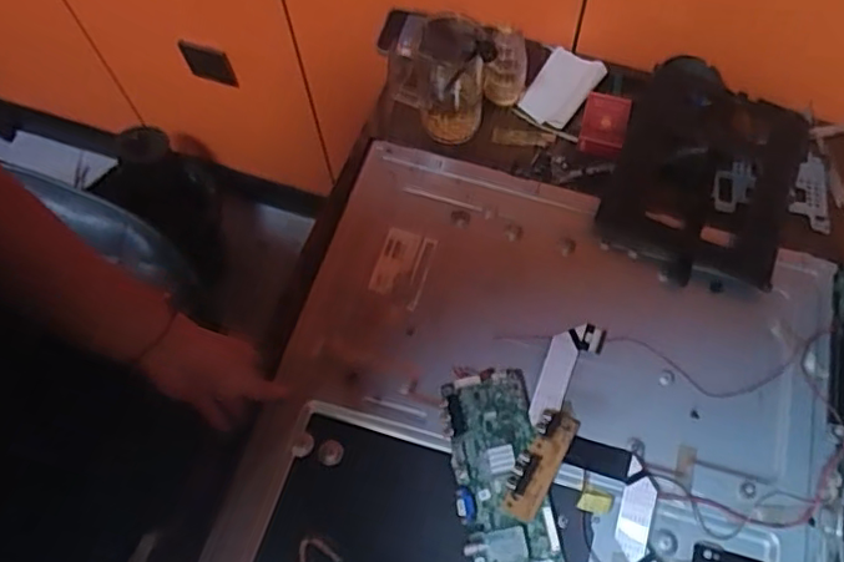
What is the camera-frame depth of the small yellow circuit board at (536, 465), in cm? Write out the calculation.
Opposite edges: (566, 409), (513, 517)
Actual span parallel to the image plane: about 11.5 cm
Apparent span = sqrt((566 - 513)^2 + (517 - 409)^2) = 120 px
Focal length: about 700 px
Depth = focal length * actual span / apparent span = 700 * 11.5 / 120 = 67.1 cm
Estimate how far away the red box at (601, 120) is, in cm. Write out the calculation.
Opposite edges: (610, 94), (598, 156)
Actual span parallel to the image plane: about 7.9 cm
Apparent span = sqrt((610 - 598)^2 + (156 - 94)^2) = 63 px
Depth = focal length * actual span / apparent span = 700 * 7.9 / 63 = 87.8 cm
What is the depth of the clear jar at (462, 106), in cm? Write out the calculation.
Opposite edges: (422, 125), (482, 69)
Actual span parallel to the image plane: about 10.1 cm
Apparent span = sqrt((482 - 422)^2 + (125 - 69)^2) = 82 px
Depth = focal length * actual span / apparent span = 700 * 10.1 / 82 = 86.2 cm
